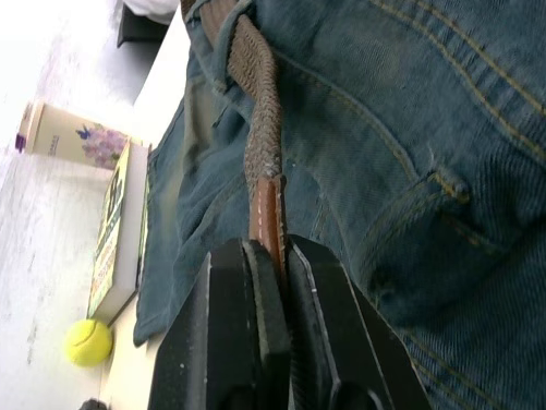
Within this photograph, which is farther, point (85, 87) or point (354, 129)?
point (85, 87)

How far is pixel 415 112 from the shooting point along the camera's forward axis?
139 mm

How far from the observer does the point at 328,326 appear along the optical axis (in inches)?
2.52

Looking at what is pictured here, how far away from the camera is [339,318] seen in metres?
0.07

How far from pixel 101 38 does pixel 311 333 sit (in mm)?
983

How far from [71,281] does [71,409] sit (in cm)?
18.1

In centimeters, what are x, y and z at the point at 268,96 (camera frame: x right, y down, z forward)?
(-0.2, -3.3, 13.6)

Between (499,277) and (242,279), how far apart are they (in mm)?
77

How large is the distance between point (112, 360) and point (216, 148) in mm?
344

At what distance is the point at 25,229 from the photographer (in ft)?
2.07

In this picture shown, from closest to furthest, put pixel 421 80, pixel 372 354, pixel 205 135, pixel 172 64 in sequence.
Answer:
pixel 372 354 < pixel 421 80 < pixel 205 135 < pixel 172 64

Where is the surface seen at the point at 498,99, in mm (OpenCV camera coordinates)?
(55, -25, 109)

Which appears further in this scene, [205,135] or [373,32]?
[205,135]

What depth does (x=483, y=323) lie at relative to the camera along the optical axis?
116 mm

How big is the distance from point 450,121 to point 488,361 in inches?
2.55

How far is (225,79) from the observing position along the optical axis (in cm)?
19.2

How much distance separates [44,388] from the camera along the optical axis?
53.0cm

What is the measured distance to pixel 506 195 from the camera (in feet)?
0.35

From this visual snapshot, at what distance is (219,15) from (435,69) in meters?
0.11

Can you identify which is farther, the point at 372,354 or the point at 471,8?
the point at 471,8

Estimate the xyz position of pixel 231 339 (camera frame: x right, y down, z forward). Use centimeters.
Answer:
(-0.6, 1.9, 6.0)

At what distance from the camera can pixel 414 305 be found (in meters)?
0.13

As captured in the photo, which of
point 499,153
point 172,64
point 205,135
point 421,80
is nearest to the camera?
point 499,153
